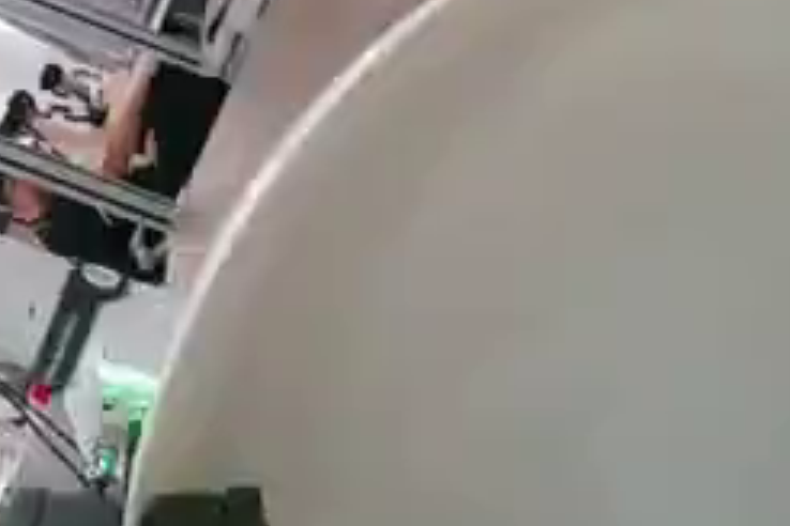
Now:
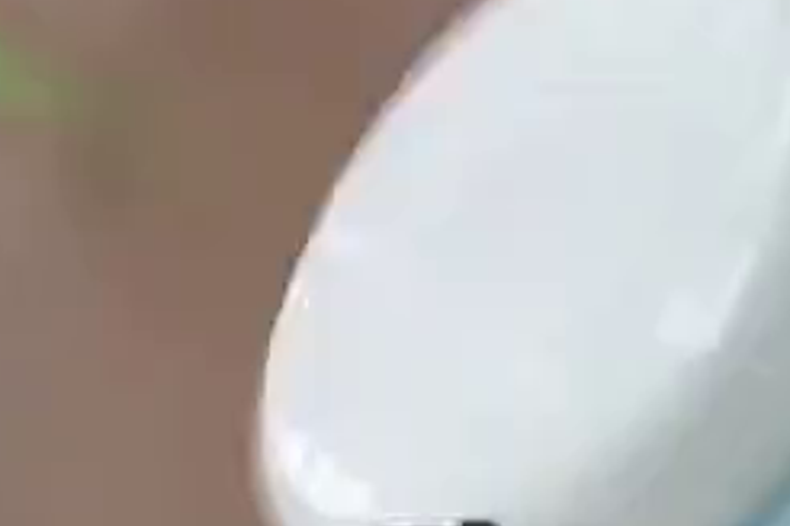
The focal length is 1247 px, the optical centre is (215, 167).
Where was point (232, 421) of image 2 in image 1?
out of view
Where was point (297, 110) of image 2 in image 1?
out of view
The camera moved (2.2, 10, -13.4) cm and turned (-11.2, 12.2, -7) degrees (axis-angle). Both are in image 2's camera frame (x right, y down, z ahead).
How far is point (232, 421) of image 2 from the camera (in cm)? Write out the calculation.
Match in image 1: out of view, so can't triangulate
Depth ≈ 39.7 cm
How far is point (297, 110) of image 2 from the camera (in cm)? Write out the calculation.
Match in image 1: out of view, so can't triangulate
Depth ≈ 45.5 cm
